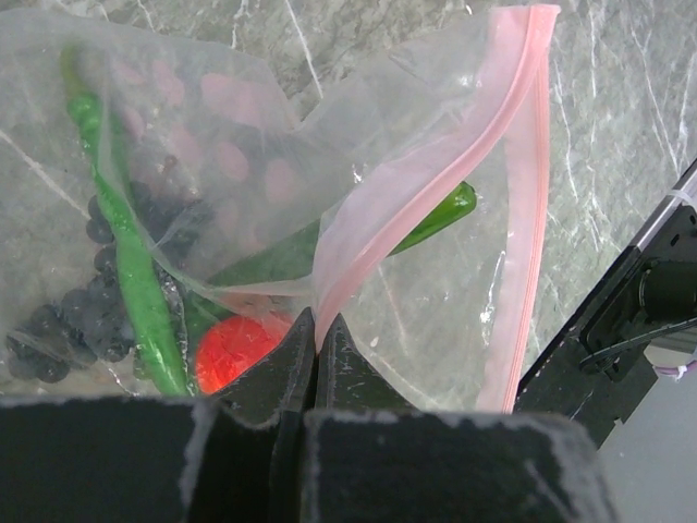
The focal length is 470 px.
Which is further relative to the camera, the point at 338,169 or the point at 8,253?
the point at 338,169

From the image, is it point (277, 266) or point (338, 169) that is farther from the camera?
point (338, 169)

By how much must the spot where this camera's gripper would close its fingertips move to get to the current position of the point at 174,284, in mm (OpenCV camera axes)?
(-105, -3, 154)

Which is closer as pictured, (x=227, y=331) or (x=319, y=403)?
(x=319, y=403)

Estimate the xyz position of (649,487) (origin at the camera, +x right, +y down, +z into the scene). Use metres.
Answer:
(0.322, 0.241, 0.497)

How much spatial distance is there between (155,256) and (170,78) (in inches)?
4.75

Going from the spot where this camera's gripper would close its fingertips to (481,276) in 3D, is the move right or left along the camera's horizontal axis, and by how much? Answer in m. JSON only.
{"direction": "right", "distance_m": 0.124}

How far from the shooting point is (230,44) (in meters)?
0.329

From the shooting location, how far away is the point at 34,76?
28.6cm

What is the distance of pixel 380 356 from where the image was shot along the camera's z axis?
0.379m

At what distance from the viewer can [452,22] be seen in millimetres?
393

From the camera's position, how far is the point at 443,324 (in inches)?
15.74

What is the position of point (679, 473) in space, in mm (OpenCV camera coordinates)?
(365, 234, 515)

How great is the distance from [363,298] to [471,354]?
0.116m

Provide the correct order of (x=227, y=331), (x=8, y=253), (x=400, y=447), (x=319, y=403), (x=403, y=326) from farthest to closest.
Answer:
(x=403, y=326) → (x=8, y=253) → (x=227, y=331) → (x=319, y=403) → (x=400, y=447)

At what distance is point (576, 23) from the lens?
44.5cm

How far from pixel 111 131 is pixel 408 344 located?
268 millimetres

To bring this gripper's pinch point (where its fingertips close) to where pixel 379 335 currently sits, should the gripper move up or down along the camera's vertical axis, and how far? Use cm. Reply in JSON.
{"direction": "down", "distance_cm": 4.1}

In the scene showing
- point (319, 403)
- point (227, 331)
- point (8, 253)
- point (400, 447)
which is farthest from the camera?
point (8, 253)

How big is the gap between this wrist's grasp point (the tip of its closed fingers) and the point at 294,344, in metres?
0.041

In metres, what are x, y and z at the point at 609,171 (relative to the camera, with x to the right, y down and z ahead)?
(0.259, -0.089, 0.466)

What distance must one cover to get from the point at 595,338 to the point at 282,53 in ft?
1.251

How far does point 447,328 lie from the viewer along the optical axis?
40.1cm

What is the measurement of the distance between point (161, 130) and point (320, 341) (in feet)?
0.843

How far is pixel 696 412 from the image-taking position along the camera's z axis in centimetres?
52.3

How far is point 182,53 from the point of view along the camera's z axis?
31.8 centimetres

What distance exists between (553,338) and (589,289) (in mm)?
61
